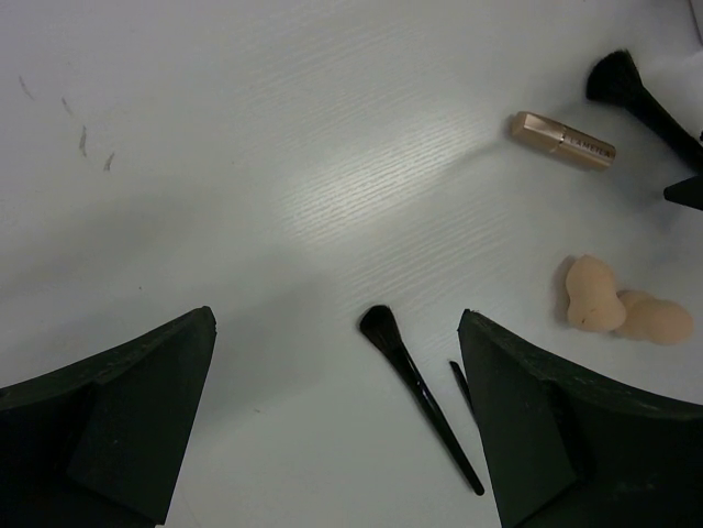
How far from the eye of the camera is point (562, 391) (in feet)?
0.259

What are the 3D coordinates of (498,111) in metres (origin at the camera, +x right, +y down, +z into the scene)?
(0.102, -0.109, 0.306)

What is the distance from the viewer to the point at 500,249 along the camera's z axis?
31.8cm

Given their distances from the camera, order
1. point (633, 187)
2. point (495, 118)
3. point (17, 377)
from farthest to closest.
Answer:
1. point (633, 187)
2. point (495, 118)
3. point (17, 377)

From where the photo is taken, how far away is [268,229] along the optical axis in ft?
0.905

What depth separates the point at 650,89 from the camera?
336 millimetres

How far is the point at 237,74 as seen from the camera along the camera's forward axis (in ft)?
0.860

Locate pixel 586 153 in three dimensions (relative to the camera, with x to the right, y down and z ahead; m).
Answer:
(0.167, -0.080, 0.309)

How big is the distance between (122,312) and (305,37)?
0.204m

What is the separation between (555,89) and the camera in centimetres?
31.6

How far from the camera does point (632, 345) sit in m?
0.357

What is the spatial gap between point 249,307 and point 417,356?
124 millimetres

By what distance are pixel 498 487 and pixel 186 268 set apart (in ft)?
0.712

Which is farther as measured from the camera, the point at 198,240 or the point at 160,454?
the point at 198,240

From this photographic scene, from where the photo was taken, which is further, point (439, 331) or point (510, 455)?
point (439, 331)

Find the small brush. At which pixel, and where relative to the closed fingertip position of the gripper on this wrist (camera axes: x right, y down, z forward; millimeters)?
(412, 374), offset (47, 59, 155)

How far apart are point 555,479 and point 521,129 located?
26.8 cm

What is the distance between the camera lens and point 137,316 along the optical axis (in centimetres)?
26.2
